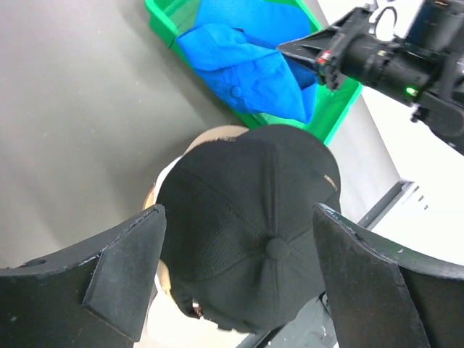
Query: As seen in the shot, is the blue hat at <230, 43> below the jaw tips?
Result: nope
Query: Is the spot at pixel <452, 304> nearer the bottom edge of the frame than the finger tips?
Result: yep
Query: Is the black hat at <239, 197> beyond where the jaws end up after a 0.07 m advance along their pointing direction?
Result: nope
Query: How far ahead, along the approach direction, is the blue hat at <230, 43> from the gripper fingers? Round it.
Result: 28 cm
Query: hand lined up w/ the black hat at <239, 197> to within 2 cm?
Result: nope
